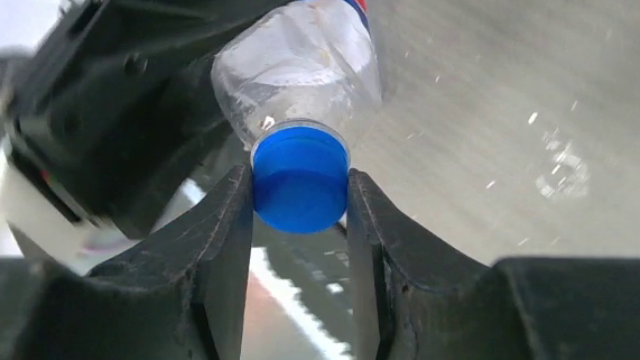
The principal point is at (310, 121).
- Output the position of the nearly plain bottle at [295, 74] minus the position of the fingertips, along camera axes x right, y down, z forward, in mm.
= (-2, -33, 20)
